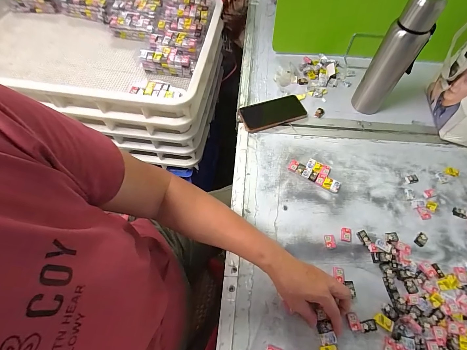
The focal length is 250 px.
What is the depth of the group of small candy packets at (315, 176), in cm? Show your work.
Edge pixels: (291, 161), (340, 186)
Physical size parallel to the image plane ~ 12.6 cm
Size in the image = sqrt((340 - 291)**2 + (186 - 161)**2) = 55 px
Depth = focal length * physical size / size in the image = 250 * 12.6 / 55 = 57.3 cm
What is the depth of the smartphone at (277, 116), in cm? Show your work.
Edge pixels: (242, 122), (302, 105)
Physical size parallel to the image plane ~ 16.2 cm
Size in the image = sqrt((302 - 242)**2 + (122 - 105)**2) = 62 px
Depth = focal length * physical size / size in the image = 250 * 16.2 / 62 = 65.3 cm
